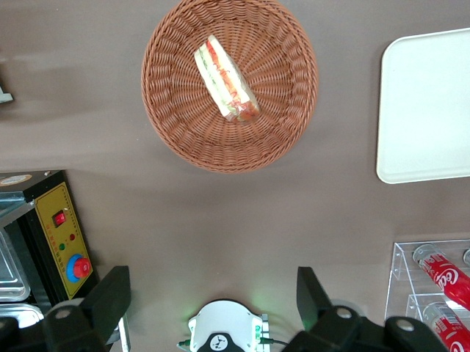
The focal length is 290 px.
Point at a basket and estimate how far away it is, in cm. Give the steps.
Pixel: (261, 36)
Endpoints: (142, 86), (316, 86)
Span in the image = 316 - 142 = 174 px
Actual span ≈ 28.7 cm
Distance = focal length * actual span / span in the image = 290 * 28.7 / 174 = 47.8 cm
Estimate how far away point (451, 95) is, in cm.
50.5
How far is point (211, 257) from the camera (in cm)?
65.7
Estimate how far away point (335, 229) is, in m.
0.617
